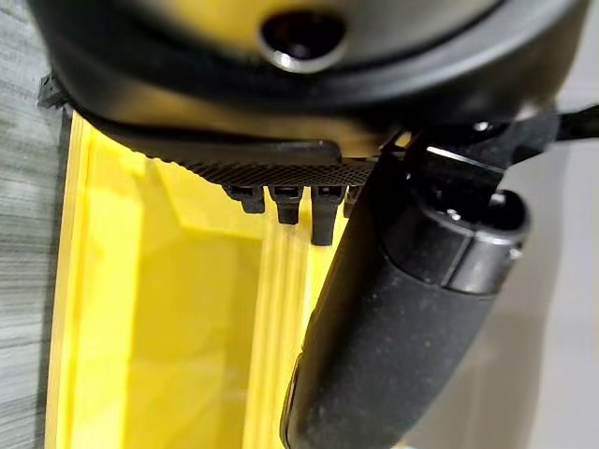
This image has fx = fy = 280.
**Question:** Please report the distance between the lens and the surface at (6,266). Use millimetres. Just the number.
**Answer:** 485

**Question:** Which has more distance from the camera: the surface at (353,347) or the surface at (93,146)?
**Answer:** surface at (93,146)

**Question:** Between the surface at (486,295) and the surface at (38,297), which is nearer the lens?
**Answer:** surface at (486,295)

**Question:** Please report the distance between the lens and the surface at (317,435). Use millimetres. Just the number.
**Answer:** 79

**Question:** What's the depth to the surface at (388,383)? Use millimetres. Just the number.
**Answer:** 66

